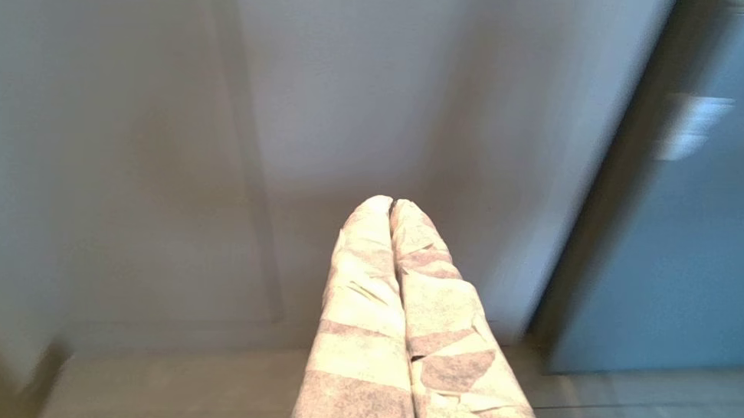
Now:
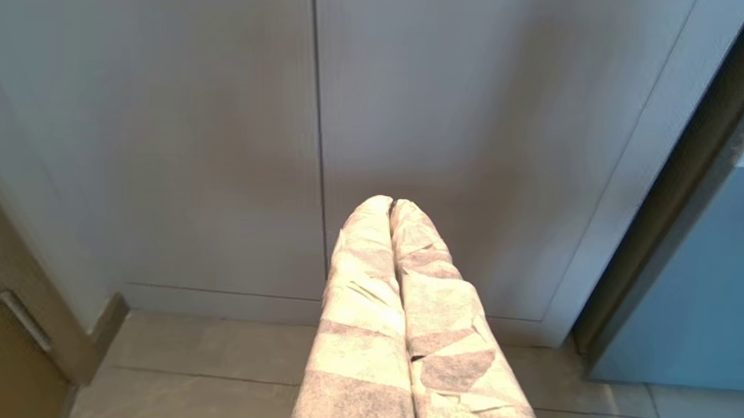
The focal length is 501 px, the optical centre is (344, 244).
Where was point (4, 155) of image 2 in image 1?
out of view
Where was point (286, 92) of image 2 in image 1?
[215, 114]
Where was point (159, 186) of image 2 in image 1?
[88, 221]
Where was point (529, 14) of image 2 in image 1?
[459, 22]
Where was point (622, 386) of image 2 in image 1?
[579, 376]
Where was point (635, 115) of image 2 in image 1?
[570, 116]
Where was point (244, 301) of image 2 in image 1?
[193, 331]
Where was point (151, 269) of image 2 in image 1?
[89, 308]
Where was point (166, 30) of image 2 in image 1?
[77, 57]
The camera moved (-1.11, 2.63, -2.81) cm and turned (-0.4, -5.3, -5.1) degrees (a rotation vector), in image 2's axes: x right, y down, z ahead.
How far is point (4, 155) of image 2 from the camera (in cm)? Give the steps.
Same point in image 1: out of view, so can't triangulate
Depth ≈ 74.9 cm
